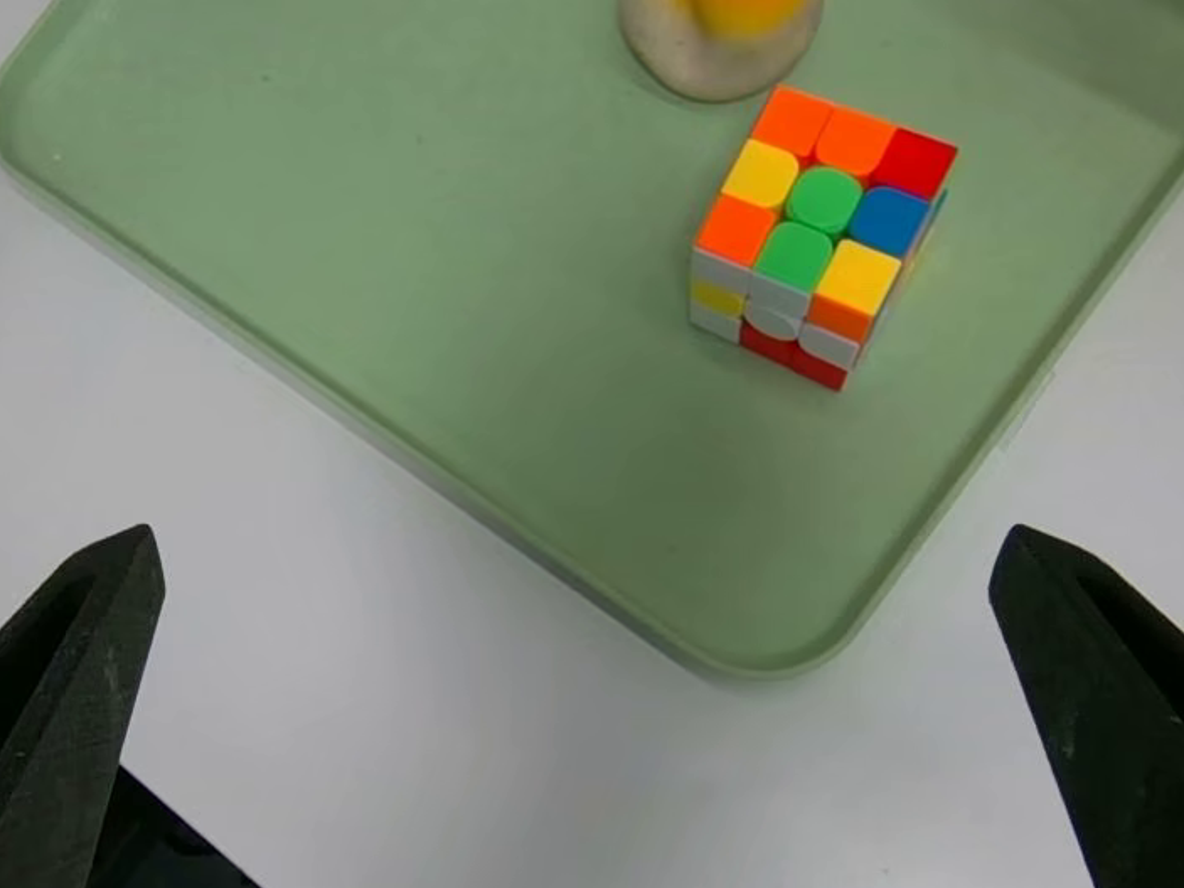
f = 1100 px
From this photo, how wide is the multicoloured cube? About 5.6 cm
What distance separates the tray from the camera? About 39.3 cm
Can you tell how far the multicoloured cube is from the camera? About 30.5 cm
Find the real distance, not the image one, between the multicoloured cube at <826, 204> and the tray at <406, 176>. About 15.7 cm
